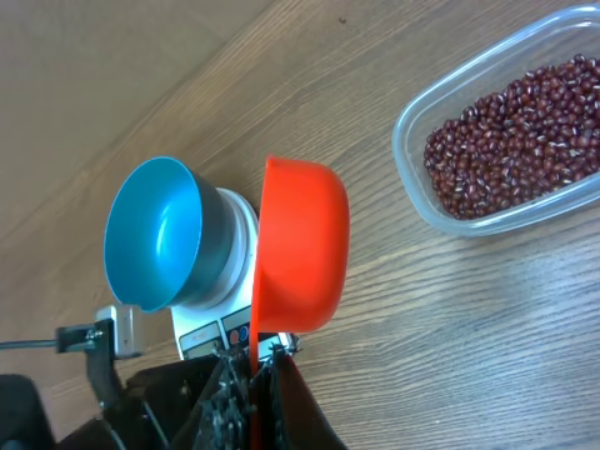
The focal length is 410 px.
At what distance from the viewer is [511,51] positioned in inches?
11.34

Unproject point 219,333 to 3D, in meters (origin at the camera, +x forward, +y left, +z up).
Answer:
(0.445, 0.090, -0.120)

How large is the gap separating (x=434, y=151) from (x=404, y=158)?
0.036 meters

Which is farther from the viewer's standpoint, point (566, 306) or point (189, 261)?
point (189, 261)

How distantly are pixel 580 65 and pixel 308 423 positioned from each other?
32.7 centimetres

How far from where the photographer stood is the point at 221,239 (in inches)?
15.96

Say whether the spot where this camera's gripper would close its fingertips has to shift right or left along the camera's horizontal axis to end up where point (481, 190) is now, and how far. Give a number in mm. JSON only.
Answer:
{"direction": "right", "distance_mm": 137}

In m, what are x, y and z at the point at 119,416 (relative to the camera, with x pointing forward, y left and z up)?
(0.283, 0.131, -0.139)

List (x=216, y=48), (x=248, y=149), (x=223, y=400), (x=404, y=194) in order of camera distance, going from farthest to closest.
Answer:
(x=216, y=48) → (x=248, y=149) → (x=404, y=194) → (x=223, y=400)

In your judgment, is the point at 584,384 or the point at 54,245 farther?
the point at 54,245

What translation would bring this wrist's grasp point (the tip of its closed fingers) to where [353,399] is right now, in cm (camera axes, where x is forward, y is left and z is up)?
(27.5, -5.5, -12.3)

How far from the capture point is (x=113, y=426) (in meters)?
0.277

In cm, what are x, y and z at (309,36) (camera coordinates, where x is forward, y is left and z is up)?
(48.2, -1.0, 22.4)

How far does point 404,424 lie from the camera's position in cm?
34.3

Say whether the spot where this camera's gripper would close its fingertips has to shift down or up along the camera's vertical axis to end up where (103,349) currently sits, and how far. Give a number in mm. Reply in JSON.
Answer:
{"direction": "down", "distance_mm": 59}

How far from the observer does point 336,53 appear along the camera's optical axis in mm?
455

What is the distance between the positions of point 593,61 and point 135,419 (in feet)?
1.324

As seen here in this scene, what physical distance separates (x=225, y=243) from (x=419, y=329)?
0.201 m

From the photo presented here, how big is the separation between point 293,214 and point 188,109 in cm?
54.7

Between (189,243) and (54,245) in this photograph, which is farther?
(54,245)

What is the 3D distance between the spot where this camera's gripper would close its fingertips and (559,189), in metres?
0.255

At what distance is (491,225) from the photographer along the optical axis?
10.62 inches

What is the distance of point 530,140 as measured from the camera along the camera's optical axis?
0.951ft

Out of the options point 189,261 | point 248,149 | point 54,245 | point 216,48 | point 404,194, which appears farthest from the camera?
point 54,245

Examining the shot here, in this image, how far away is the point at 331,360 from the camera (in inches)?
15.29

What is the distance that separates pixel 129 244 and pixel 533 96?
1.392ft

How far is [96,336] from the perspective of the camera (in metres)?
0.297
